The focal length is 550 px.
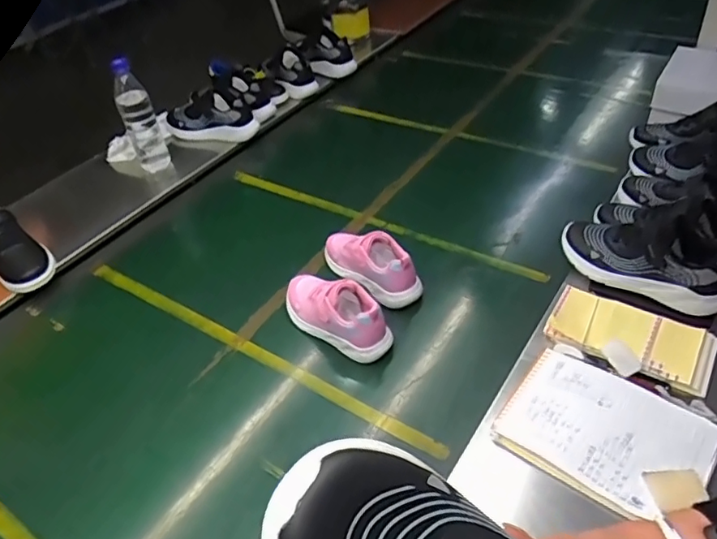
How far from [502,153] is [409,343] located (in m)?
0.495

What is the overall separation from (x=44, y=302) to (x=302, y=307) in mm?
485

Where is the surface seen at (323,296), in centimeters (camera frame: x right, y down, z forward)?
(-4.9, 3.8, 77.5)

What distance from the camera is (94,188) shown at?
1.191 meters

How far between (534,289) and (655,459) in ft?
1.091

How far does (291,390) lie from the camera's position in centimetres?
75.4

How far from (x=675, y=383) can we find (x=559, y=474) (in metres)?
0.196

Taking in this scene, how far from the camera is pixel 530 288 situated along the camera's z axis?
881 millimetres

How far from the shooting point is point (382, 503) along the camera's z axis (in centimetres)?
23.4

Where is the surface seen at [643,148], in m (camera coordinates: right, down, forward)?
(0.508, -0.216, 0.984)

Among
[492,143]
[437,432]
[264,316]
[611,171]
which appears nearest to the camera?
[437,432]

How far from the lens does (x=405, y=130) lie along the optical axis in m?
1.252

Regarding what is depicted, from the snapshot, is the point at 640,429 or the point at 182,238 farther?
the point at 182,238

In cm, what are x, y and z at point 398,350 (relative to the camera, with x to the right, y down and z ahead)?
(5.9, 11.8, 80.9)

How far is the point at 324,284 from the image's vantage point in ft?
2.629

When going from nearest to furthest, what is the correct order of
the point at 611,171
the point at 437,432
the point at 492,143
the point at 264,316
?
the point at 437,432, the point at 264,316, the point at 611,171, the point at 492,143

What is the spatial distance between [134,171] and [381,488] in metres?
1.124

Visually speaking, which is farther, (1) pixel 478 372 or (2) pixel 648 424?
(1) pixel 478 372

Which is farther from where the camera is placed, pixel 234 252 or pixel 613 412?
pixel 234 252

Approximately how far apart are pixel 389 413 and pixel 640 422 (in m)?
0.295

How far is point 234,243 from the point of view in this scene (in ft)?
3.676

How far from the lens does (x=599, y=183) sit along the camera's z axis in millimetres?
1033

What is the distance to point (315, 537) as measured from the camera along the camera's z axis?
0.720ft
